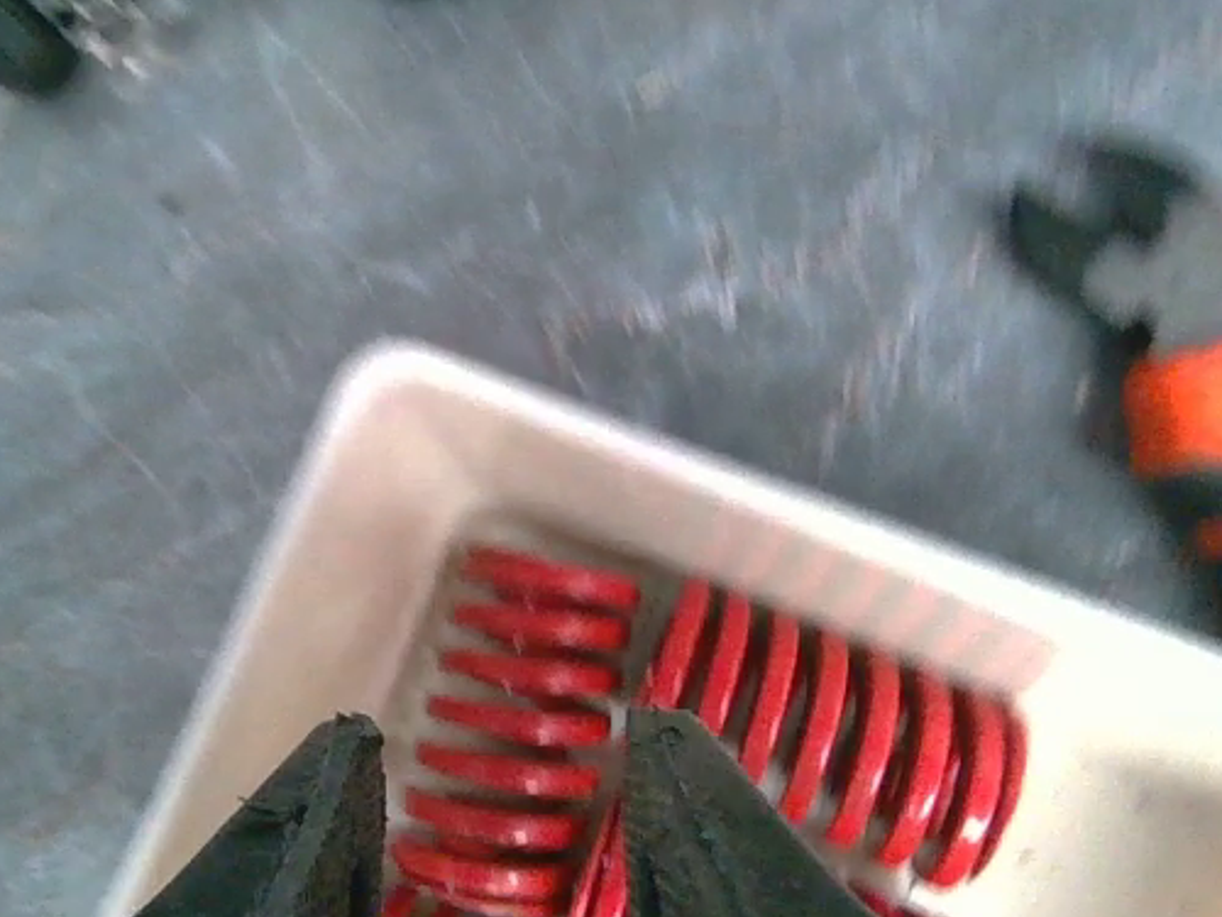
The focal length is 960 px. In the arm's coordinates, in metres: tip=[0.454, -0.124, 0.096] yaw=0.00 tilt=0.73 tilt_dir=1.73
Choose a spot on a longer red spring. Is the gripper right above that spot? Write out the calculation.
Longer red spring: pixel (497, 839)
Where the gripper would land: (567, 784)
Offset right in the picture ≈ -0.010 m
Offset up in the picture ≈ -0.008 m
Picture right, in the arm's axes = (cos(yaw), sin(yaw)) = (cos(0.00), sin(0.00)) = (1.000, 0.000)
Picture up, in the arm's axes = (-sin(yaw), cos(yaw)) = (0.000, 1.000)
Move = offset right × picture right + offset up × picture up = -0.010 × (1.000, 0.000) + (-0.008) × (0.000, 1.000) = (-0.010, -0.008) m
Goal = tip + move = (0.454, -0.124) + (-0.010, -0.008) = (0.444, -0.132) m
Length of the move = √((-0.010)² + (-0.008)²) = 0.013 m
Lined up (within 0.02 m)? 0.013 < 0.02, so yes
